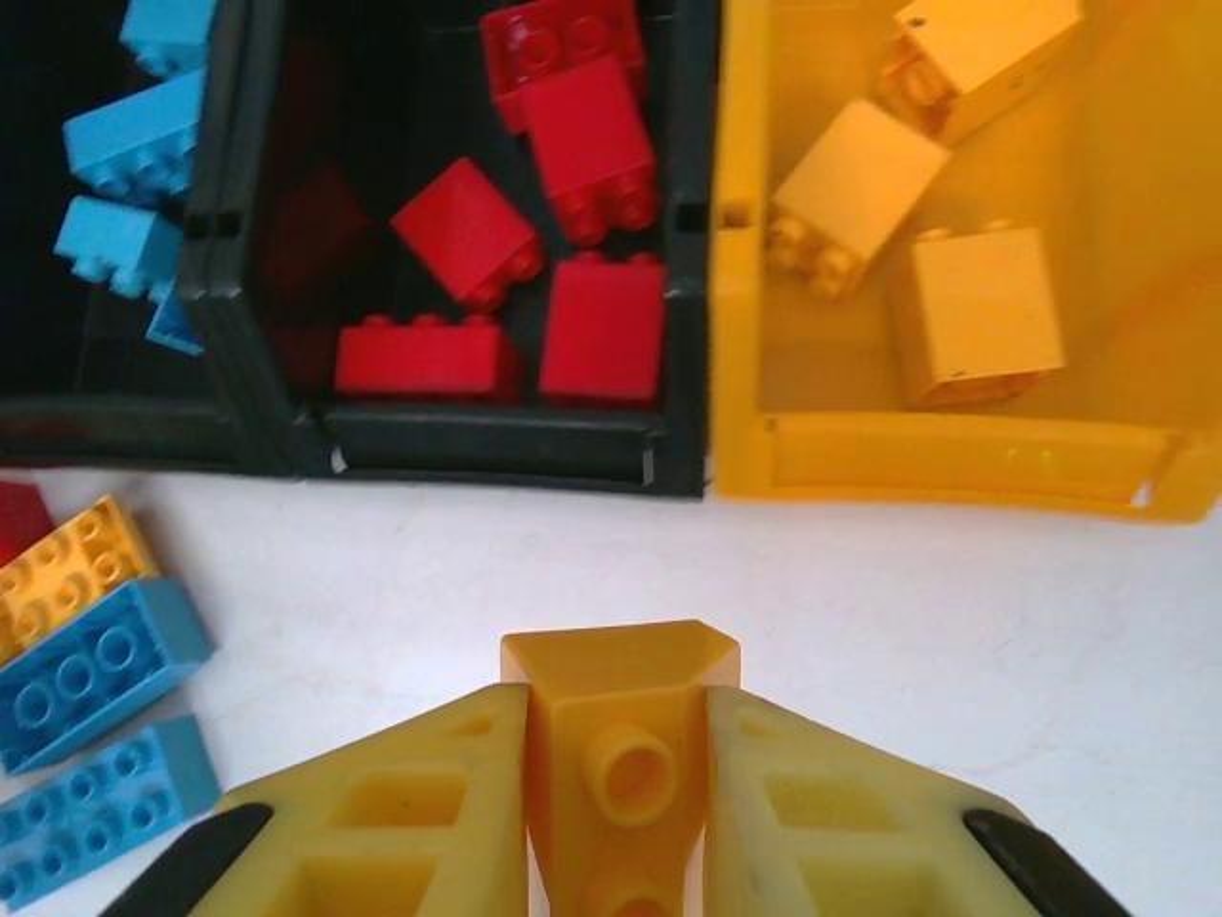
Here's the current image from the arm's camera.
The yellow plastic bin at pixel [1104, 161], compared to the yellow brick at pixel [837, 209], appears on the right side in the image.
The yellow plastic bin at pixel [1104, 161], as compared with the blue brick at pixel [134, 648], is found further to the right in the image.
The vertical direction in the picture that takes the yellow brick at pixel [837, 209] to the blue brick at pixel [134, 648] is down.
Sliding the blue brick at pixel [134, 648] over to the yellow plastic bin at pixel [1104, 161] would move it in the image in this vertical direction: up.
